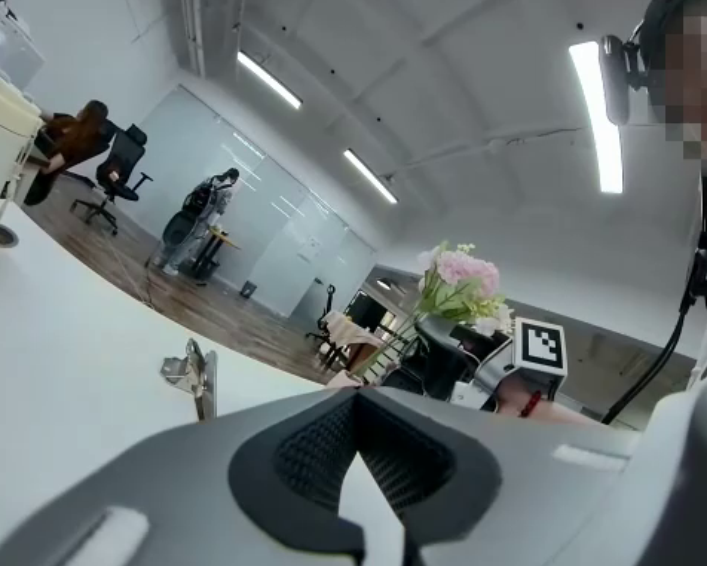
<question>Point (440,79) vs point (379,109): is the first one farther from the camera? Return a boolean.</question>
<answer>False</answer>
<question>Which object has the greater depth, point (290,251) or point (529,101)? Answer in a sentence.</question>
<answer>Point (290,251) is further.</answer>
<question>Between point (263,213) and point (440,79), how far is it, in m? Tell me briefly.</question>
<answer>Somewhere around 3.54 metres.</answer>
<question>Is it point (263,213) or point (380,250) that's farther from the camera? Answer in a sentence.</question>
<answer>Point (380,250) lies farther out.</answer>
<question>From this vantage point, how far off is point (299,253), in m? Tell me briefly.</question>
<answer>Approximately 4.45 metres.</answer>
<question>how far apart point (379,109) and point (299,253)
Measure in m. Tell me briefly.</question>
<answer>About 3.03 metres, straight-line.</answer>
